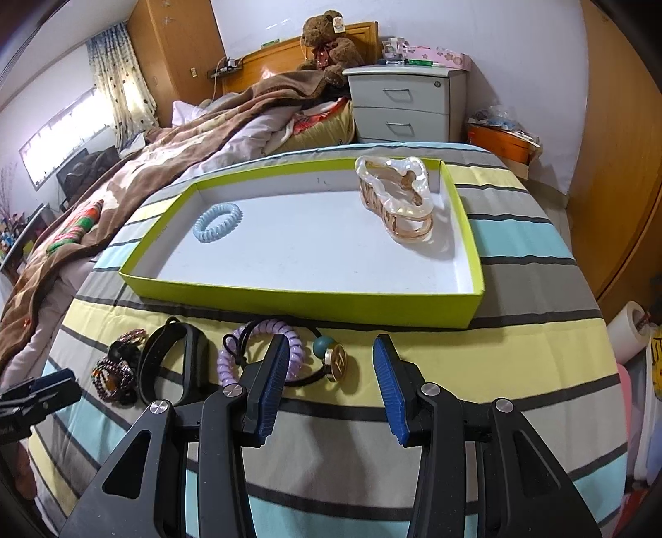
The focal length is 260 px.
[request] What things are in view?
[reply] Hair ties, a claw clip, a shallow box, a striped cloth, a bed, a teddy bear, drawers, gripper jaws
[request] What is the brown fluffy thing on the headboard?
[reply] A teddy bear
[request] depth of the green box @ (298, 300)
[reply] Depth: 132 mm.
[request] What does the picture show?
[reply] A robot gripper faces a striped cloth with hair accessories in and around a shallow green-edged box, in a bedroom with a bed and drawers behind.
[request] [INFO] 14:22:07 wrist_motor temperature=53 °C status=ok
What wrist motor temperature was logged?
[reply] The logged wrist motor temperature was 53 °C.
